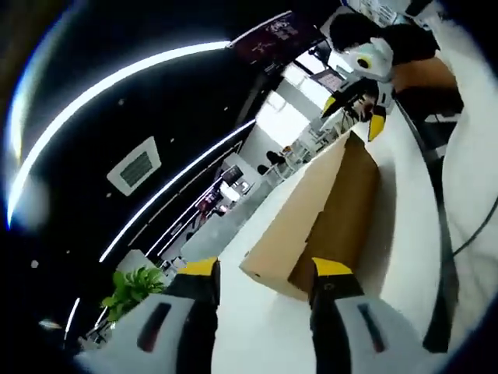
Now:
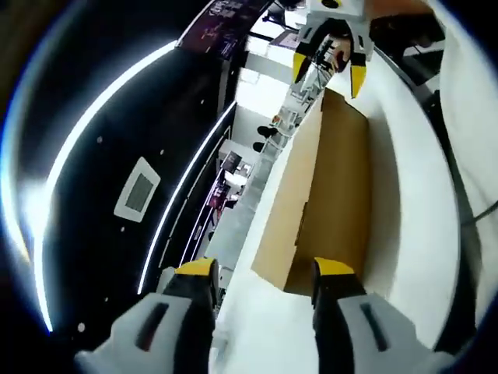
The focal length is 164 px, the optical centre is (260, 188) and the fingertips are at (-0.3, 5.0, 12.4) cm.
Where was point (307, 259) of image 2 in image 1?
[304, 263]
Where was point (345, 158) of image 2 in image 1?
[355, 192]
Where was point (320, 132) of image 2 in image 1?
[340, 164]
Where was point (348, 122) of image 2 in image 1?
[364, 165]
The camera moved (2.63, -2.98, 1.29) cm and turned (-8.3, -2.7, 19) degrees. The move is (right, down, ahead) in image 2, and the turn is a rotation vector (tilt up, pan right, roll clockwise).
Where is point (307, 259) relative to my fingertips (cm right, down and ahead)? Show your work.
Match in image 1: (304, 263)
Lens distortion: small
With the camera's turn undone = (304, 263) rotated by (8.3, 2.7, -19) degrees = (328, 219)
Shift in y = 219 - 259 = -40 px
Pixels from centre = 219 - 188 = 31 px
Depth = (focal length * move down - pixels from centre * move ahead) / shift = (164 * (-2.98) - 31 * 1.29) / (-40) = (-488.72 - 39.99) / (-40) = -528.71 / (-40) = 13.2 cm
Right of the camera: about 4.1 cm
Down from the camera: about 6.3 cm
From the fingertips = (right, down, depth) - fingertips = (4.1, 6.3, 13.2) - (-0.3, 5.0, 12.4) = (4.4, 1.3, 0.8) cm
If I closed now, would that point be between the fingertips? maybe
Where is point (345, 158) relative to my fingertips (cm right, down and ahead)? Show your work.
Match in image 1: (355, 192)
Lens distortion: significant, but it mostly cancels in the depth
With the camera's turn undone = (355, 192) rotated by (8.3, 2.7, -19) degrees = (360, 134)
Shift in y = 134 - 158 = -24 px
Pixels from centre = 134 - 188 = -54 px
Depth = (focal length * move down - pixels from centre * move ahead) / shift = (164 * (-2.98) - (-54) * 1.29) / (-24) = (-488.72 - (-69.66)) / (-24) = -419.06 / (-24) = 17.5 cm
Right of the camera: about 10.0 cm
Down from the camera: about -3.6 cm
From the fingertips = (right, down, depth) - fingertips = (10.0, -3.6, 17.5) - (-0.3, 5.0, 12.4) = (10.3, -8.6, 5.1) cm
If I closed now, would that point be between the fingertips? no
